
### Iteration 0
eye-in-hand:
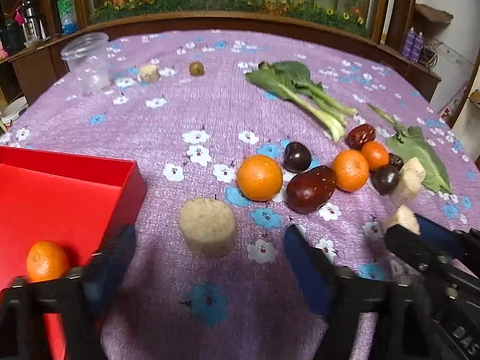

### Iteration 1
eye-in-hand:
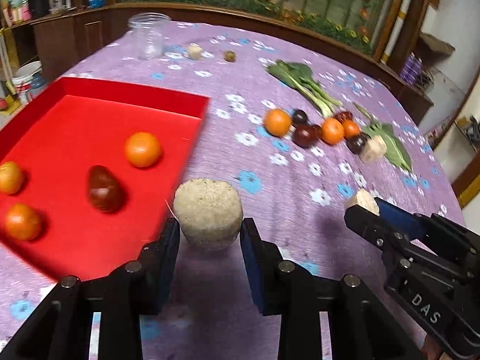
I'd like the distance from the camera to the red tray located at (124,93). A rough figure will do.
Around 27cm.

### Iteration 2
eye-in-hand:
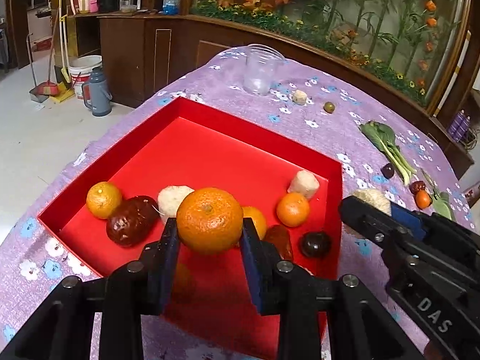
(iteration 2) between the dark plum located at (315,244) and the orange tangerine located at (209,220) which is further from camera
The dark plum.
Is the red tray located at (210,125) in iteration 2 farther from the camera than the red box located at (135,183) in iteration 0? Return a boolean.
True

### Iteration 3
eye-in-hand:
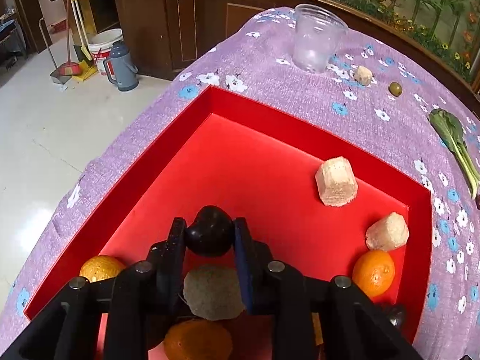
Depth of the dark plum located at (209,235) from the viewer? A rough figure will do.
Around 11cm.
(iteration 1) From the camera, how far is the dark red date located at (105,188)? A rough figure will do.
Around 16cm.
